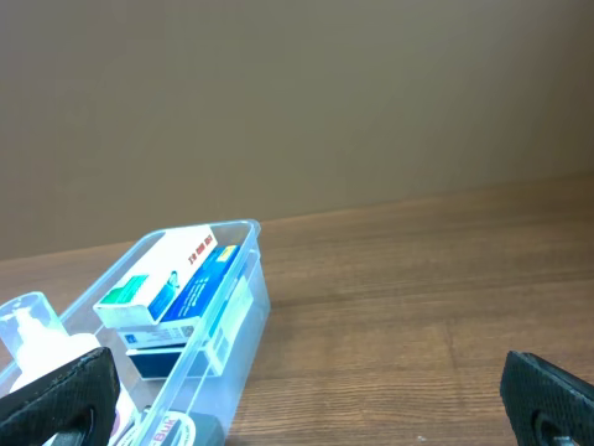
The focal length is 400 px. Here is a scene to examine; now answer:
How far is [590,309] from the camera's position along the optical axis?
1.094 ft

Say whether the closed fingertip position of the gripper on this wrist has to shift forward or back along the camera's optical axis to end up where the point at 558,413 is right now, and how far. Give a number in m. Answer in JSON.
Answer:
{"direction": "back", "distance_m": 0.022}

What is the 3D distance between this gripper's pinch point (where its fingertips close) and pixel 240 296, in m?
0.27

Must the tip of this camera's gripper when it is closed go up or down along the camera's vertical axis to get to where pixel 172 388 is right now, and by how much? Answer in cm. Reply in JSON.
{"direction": "down", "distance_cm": 6.2}

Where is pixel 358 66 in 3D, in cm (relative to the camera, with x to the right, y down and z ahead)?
(8.2, -20.8, 52.9)

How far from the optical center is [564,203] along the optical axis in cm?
50.0

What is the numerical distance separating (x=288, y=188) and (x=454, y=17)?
0.32 metres

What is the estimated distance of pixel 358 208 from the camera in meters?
0.62

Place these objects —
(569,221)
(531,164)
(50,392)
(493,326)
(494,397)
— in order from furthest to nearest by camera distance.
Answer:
(531,164) > (569,221) > (493,326) > (494,397) > (50,392)

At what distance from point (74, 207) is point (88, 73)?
221mm

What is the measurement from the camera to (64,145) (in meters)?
0.62

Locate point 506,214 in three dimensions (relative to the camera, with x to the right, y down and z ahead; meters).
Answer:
(0.274, -0.010, 0.506)

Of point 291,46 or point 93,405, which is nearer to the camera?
point 93,405

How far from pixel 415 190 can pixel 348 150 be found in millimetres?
120

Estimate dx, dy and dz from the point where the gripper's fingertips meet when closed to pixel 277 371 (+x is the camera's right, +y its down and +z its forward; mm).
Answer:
(-22, 95, 259)

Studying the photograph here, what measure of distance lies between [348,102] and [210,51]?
0.643 feet

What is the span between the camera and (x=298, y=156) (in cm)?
59.6

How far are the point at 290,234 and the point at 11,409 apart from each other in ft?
1.72

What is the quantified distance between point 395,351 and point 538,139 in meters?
0.40

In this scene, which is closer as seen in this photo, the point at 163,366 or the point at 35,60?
the point at 163,366

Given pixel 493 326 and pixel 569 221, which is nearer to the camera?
pixel 493 326

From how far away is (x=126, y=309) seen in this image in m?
0.32

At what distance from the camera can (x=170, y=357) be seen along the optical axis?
13.64 inches

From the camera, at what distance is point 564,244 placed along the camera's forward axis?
422 millimetres

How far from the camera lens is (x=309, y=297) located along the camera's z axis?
1.441ft

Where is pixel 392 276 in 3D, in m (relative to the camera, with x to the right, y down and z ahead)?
(0.107, 0.060, 0.441)

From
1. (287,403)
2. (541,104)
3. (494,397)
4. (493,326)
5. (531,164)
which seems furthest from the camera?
(531,164)
